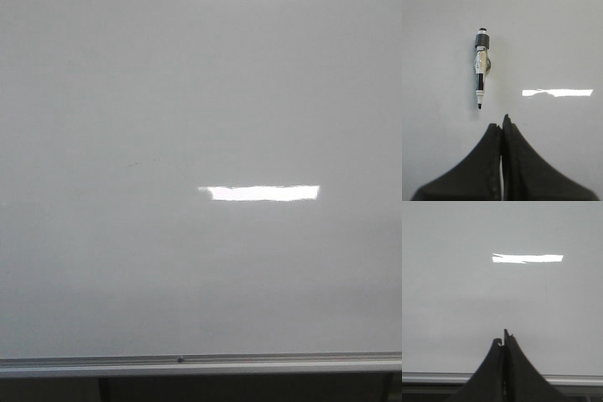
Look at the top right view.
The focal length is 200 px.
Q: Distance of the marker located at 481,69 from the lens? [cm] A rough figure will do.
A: 34 cm.
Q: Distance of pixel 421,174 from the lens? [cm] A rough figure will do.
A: 36 cm.
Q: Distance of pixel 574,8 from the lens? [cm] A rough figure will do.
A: 37 cm.
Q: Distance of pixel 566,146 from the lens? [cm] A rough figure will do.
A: 36 cm.
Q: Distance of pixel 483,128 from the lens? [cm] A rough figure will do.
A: 36 cm.
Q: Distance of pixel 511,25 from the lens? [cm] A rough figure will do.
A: 38 cm.
